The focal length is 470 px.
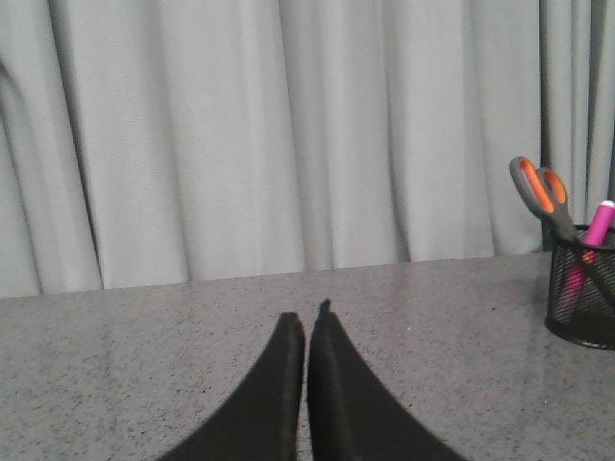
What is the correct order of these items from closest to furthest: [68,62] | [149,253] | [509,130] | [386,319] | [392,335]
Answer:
[392,335] < [386,319] < [68,62] < [149,253] < [509,130]

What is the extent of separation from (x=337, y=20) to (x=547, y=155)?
1.265ft

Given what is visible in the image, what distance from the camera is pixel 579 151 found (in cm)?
71.8

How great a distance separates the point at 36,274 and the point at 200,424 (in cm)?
37.5

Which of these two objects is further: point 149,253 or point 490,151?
point 490,151

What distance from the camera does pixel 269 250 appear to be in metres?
0.631

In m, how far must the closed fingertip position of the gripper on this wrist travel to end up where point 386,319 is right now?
0.401

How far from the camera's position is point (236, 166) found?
2.061 feet

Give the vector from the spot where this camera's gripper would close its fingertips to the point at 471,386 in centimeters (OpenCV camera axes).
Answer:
(12.9, 10.6, 26.1)

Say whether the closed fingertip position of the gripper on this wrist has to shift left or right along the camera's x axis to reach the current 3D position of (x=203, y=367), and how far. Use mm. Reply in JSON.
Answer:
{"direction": "left", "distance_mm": 91}

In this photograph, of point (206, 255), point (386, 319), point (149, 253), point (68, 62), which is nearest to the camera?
point (386, 319)

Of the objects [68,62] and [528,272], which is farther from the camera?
[528,272]

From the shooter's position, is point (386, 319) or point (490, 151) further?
point (490, 151)

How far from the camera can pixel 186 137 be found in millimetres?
625

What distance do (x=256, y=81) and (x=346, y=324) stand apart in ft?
0.993

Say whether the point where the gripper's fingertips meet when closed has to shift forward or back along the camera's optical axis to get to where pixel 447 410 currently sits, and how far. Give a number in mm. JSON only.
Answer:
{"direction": "forward", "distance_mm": 234}

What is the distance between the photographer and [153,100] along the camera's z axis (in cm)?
57.9

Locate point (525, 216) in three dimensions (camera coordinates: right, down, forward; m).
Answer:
(0.337, 0.008, 0.741)

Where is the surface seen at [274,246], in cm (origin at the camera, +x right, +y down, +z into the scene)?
(-4.5, 4.7, 63.1)

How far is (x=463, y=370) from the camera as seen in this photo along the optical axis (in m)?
0.401

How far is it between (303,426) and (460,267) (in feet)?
1.927

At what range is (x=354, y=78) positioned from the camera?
60.7cm

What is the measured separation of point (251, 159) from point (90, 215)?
211 millimetres

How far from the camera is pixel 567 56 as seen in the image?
2.227 ft

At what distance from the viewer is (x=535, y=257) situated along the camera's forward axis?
0.681 metres

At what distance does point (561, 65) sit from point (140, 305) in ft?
2.141

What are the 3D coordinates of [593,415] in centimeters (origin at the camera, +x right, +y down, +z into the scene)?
(20.2, 14.5, 33.8)
